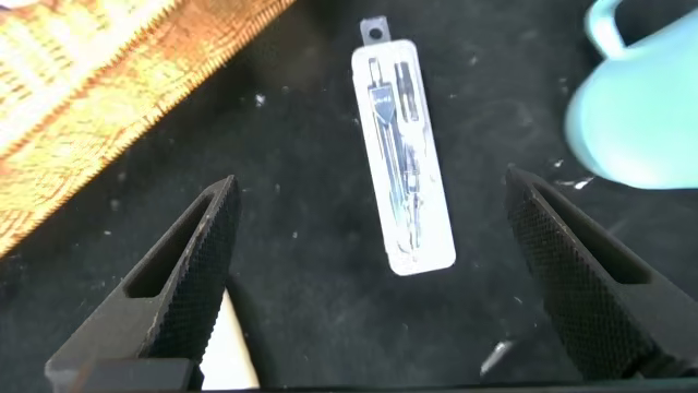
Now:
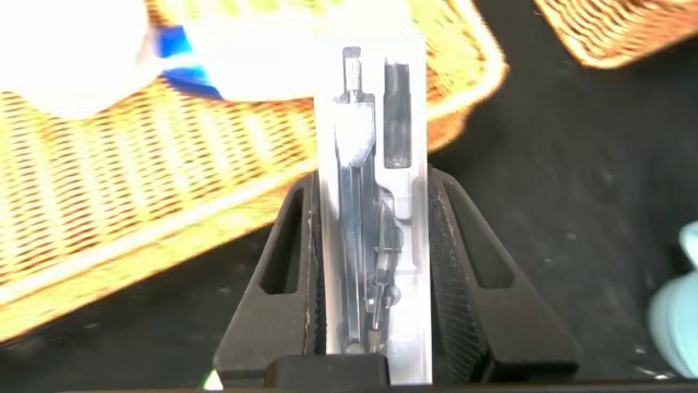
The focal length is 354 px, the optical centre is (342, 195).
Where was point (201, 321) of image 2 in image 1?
[95, 269]
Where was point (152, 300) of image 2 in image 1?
[34, 265]
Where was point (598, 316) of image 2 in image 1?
[512, 140]
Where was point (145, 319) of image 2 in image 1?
[35, 285]
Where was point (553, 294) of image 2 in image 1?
[462, 130]
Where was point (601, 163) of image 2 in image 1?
out of view
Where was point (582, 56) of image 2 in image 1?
out of view
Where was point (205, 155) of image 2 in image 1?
[19, 88]
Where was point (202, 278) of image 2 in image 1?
[79, 227]
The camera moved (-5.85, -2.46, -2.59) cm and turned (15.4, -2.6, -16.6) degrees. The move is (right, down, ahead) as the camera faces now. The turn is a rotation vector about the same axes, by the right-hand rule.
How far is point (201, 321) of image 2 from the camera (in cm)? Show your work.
Same point in image 1: (95, 269)
Lens distortion: small
Corrected for the turn = (95, 269) rotated by (-15.4, 2.6, 16.6) degrees = (78, 293)
Shift in x = 78 - 201 = -123 px
Pixels from centre = 78 - 342 = -264 px
Depth = (focal length * move right - pixels from centre * move ahead) / shift = (354 * (-5.85) - (-264) * (-2.59)) / (-123) = (-2070.9 - 683.76) / (-123) = -2754.66 / (-123) = 22.4 cm
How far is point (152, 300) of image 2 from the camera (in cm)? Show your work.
Same point in image 1: (34, 265)
Lens distortion: small
Corrected for the turn = (34, 265) rotated by (-15.4, 2.6, 16.6) degrees = (24, 271)
Shift in x = 24 - 152 = -128 px
Pixels from centre = 24 - 342 = -318 px
Depth = (focal length * move right - pixels from centre * move ahead) / shift = (354 * (-5.85) - (-318) * (-2.59)) / (-128) = (-2070.9 - 823.62) / (-128) = -2894.52 / (-128) = 22.6 cm
